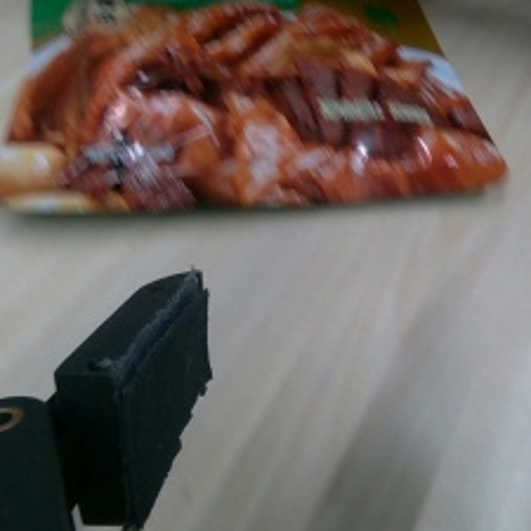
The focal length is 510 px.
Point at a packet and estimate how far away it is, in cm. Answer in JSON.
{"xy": [211, 97], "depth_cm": 16.9}
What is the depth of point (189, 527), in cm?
11.7
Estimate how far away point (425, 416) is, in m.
0.14
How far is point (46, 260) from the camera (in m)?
0.14
